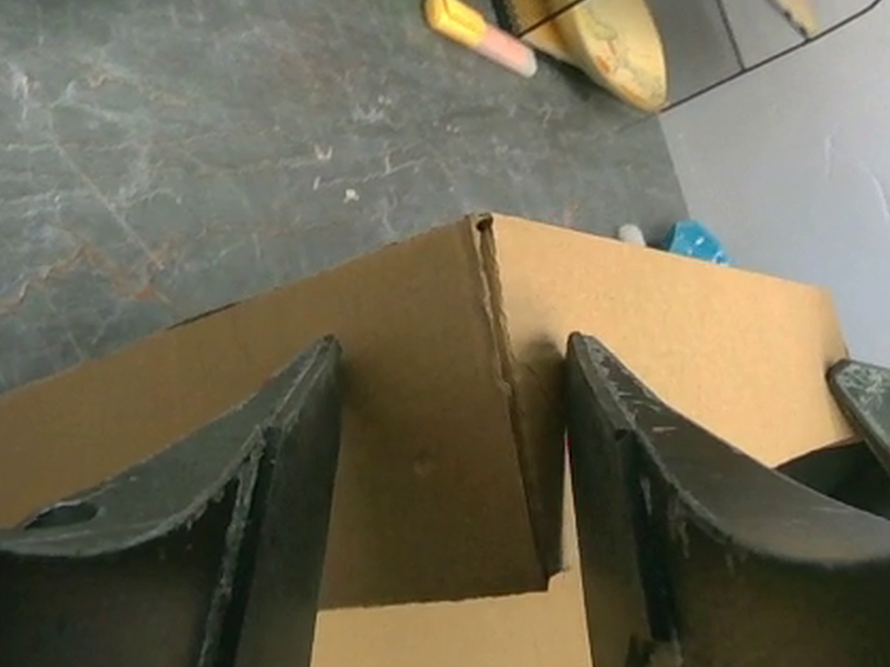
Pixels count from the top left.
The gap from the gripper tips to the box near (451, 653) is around 0.252 m.
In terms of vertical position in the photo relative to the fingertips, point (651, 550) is further down.
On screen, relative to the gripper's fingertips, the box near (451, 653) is lower.
